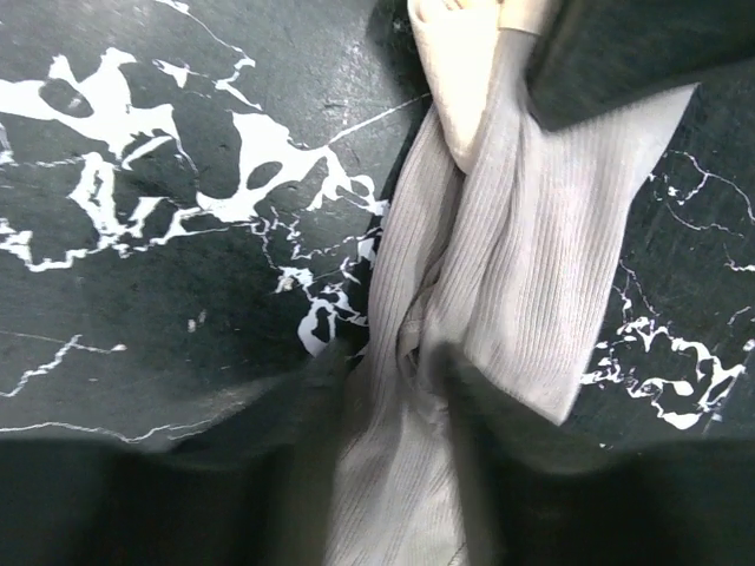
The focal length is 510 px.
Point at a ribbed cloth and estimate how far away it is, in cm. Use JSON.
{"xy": [503, 244], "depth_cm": 13.7}
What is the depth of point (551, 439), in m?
0.076
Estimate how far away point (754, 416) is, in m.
0.267
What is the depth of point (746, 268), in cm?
21.9
